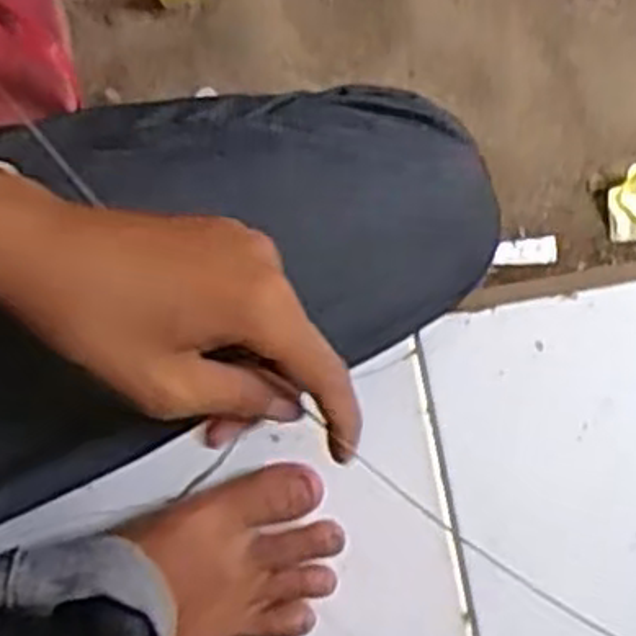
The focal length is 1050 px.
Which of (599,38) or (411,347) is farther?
(599,38)

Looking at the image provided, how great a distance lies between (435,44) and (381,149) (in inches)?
7.75

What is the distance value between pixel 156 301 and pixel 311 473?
0.219 metres

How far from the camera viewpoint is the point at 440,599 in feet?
1.931

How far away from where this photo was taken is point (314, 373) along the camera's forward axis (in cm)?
41.0

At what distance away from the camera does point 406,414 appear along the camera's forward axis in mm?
604

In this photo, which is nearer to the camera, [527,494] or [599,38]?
[527,494]

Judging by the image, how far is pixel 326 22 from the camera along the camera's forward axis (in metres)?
0.723

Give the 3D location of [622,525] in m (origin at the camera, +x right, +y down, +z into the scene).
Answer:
(0.166, 0.112, 0.589)

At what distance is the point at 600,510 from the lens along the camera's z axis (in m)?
0.592

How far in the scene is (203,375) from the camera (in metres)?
0.400

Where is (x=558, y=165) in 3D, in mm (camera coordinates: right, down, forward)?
(167, -106, 721)

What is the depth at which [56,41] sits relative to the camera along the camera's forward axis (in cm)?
68.0

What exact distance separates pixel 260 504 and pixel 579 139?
1.137 ft

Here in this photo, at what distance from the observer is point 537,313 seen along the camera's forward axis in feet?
1.985

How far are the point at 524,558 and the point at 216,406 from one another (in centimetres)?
25.3

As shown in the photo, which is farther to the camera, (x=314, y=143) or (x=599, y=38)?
(x=599, y=38)

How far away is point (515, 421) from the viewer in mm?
601

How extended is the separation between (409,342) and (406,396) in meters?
0.030

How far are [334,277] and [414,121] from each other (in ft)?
0.388

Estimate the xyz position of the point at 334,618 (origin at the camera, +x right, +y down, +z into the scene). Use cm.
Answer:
(0.9, 15.8, 58.5)
